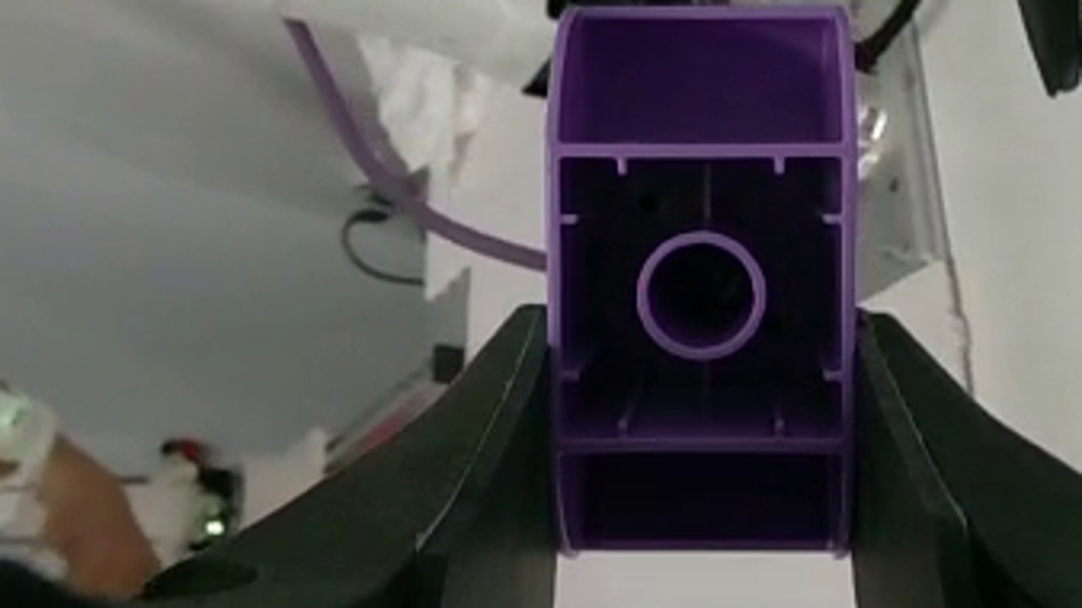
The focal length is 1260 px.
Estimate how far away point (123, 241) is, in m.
1.492
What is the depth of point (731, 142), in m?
0.133
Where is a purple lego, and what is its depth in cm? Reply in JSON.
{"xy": [702, 123], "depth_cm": 13.5}
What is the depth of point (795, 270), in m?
0.134
